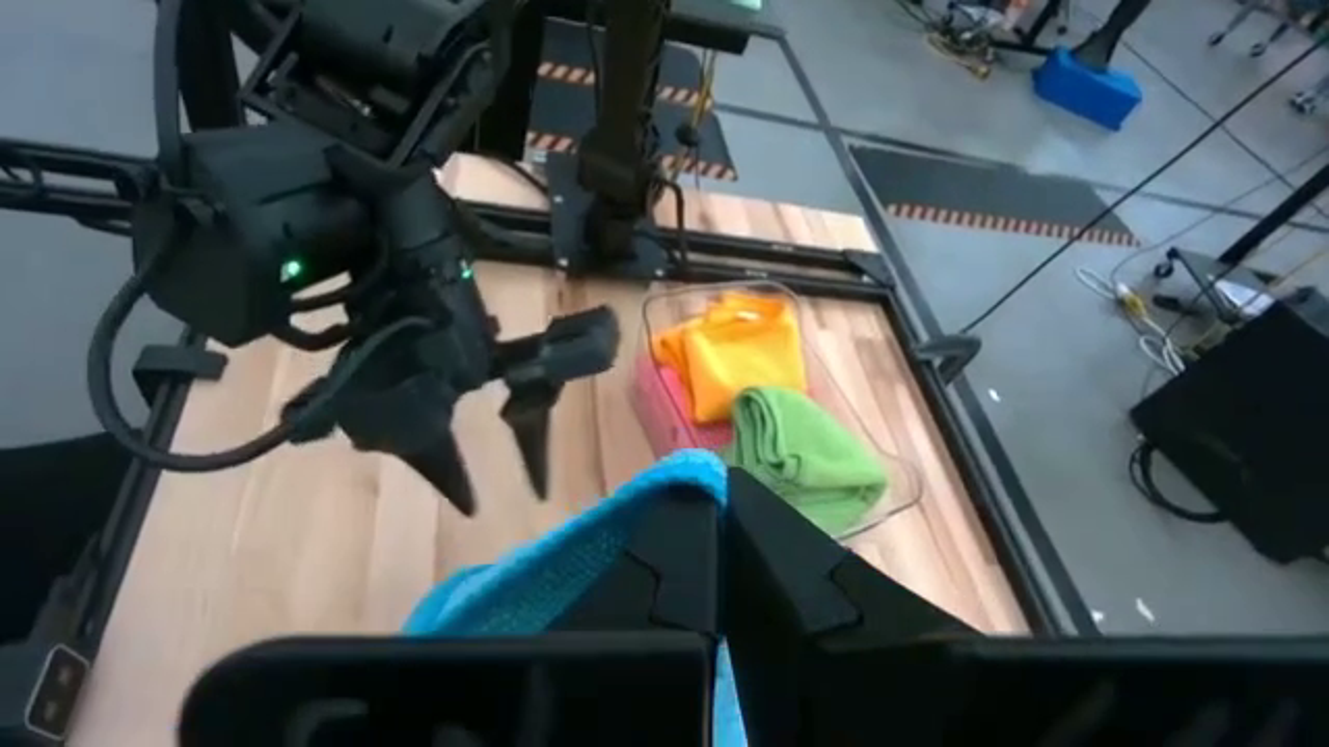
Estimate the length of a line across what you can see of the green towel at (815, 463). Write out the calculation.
Real size ≈ 13.3 cm
Edge pixels: (734, 405), (872, 504)
Size in the image = √((872 − 734)² + (504 − 405)²) = 170 px
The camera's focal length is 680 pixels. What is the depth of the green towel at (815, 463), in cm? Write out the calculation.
Distance = focal length × real size ÷ size in the image = 680 × 13.3 ÷ 170 = 53.2 cm
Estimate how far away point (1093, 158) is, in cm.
373.0
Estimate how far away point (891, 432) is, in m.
0.719
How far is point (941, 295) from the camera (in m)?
2.476
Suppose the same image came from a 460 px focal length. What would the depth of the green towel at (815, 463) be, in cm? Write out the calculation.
Distance = focal length × real size ÷ size in the image = 460 × 13.3 ÷ 170 = 36.0 cm
